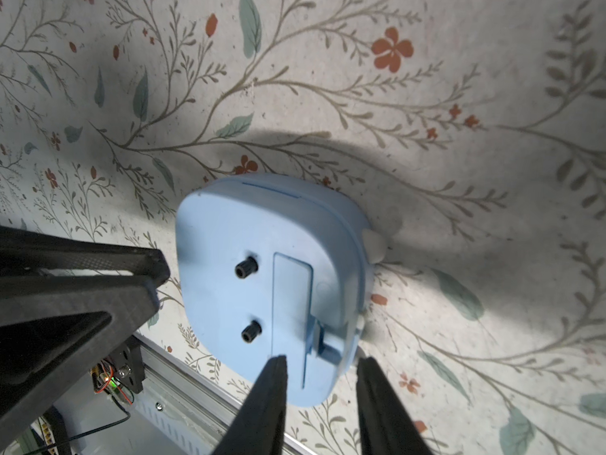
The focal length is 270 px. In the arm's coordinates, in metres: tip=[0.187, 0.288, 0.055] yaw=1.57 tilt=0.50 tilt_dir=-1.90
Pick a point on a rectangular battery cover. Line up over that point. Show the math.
Rectangular battery cover: at (290, 289)
Where the gripper would land: (340, 346)
Gap right in the image ≈ -0.021 m
Gap up in the image ≈ 0.020 m
Image right, in the arm's axes = (cos(yaw), sin(yaw)) = (cos(1.57), sin(1.57)) = (0.001, 1.000)
Image up, in the arm's axes = (-sin(yaw), cos(yaw)) = (-1.000, 0.001)
Move = gap right · image right + gap up · image up = -0.021 · (0.001, 1.000) + 0.020 · (-1.000, 0.001) = (-0.020, -0.021) m
Goal = tip + move = (0.187, 0.288) + (-0.020, -0.021) = (0.167, 0.267) m
Distance to move = √((-0.020)² + (-0.021)²) = 0.029 m
Lined up already (within 0.02 m)? 0.029 ≥ 0.02, so no
